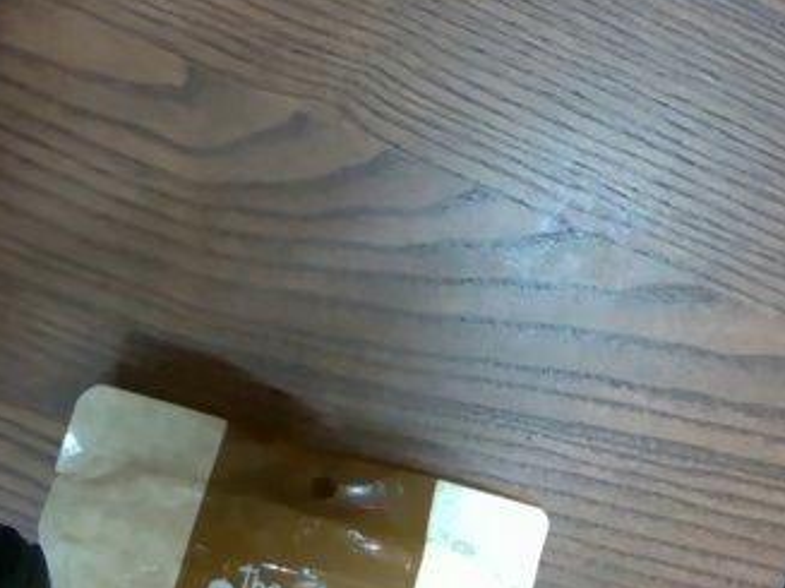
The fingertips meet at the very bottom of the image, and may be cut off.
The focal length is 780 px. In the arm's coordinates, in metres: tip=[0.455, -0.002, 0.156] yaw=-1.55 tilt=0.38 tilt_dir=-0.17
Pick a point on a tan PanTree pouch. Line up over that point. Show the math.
Tan PanTree pouch: at (294, 582)
Spot straight below the gripper: (363, 360)
Error right in the picture ≈ -0.020 m
Error up in the picture ≈ -0.061 m
Picture right, in the arm's axes = (cos(yaw), sin(yaw)) = (cos(-1.55), sin(-1.55)) = (0.021, -1.000)
Picture up, in the arm's axes = (-sin(yaw), cos(yaw)) = (1.000, 0.021)
Move = error right × picture right + error up × picture up = -0.020 × (0.021, -1.000) + (-0.061) × (1.000, 0.021) = (-0.061, 0.019) m
New position = tip + move = (0.455, -0.002) + (-0.061, 0.019) = (0.394, 0.017) m
Distance to move = √((-0.061)² + 0.019²) = 0.064 m
Lined up already (within 0.02 m)? 0.064 ≥ 0.02, so no
